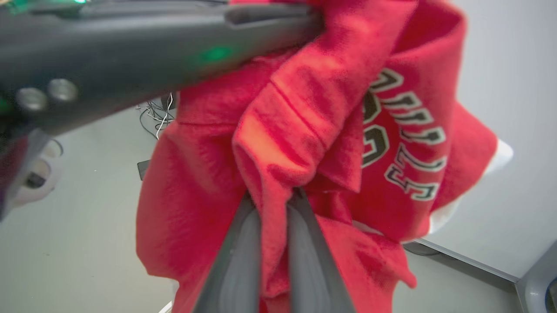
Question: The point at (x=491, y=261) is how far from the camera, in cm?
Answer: 53.8 centimeters

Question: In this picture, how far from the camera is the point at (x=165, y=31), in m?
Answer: 0.058 meters

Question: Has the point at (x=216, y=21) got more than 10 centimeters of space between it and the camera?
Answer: No

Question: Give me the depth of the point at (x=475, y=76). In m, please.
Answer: 0.418 meters

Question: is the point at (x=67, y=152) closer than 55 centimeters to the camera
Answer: No

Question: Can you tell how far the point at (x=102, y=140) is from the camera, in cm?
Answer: 122.4 centimeters

